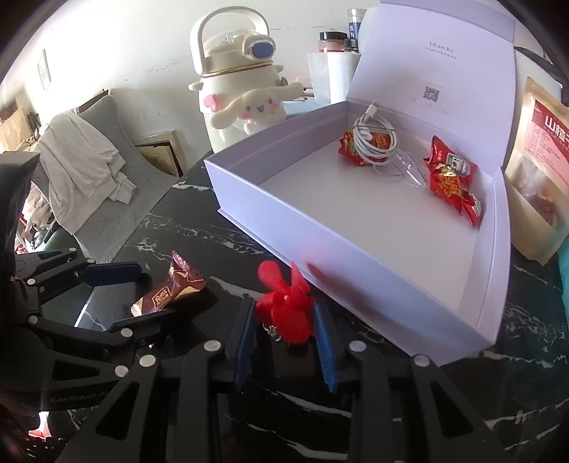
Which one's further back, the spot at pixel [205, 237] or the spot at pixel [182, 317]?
The spot at pixel [205, 237] lies farther out.
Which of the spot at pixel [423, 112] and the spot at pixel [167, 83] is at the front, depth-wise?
Looks like the spot at pixel [423, 112].
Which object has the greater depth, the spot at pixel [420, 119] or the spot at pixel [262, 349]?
It's the spot at pixel [420, 119].
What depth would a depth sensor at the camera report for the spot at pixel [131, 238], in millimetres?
About 196 millimetres from the camera.
